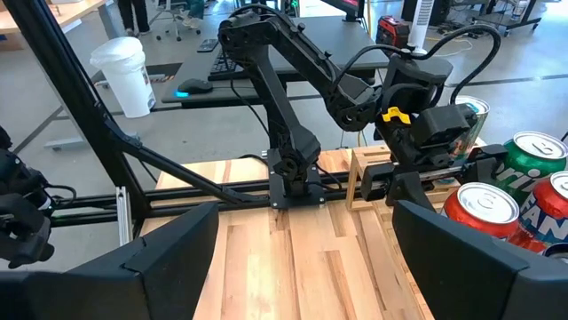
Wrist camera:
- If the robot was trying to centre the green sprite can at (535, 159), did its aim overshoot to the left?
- Yes.
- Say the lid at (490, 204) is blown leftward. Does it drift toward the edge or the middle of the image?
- The middle.
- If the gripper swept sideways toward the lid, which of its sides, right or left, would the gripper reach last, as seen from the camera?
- Right.
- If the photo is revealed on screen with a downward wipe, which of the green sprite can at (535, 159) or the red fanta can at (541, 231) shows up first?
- The green sprite can.
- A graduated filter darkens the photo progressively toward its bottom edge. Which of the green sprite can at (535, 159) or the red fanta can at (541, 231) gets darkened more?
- The red fanta can.
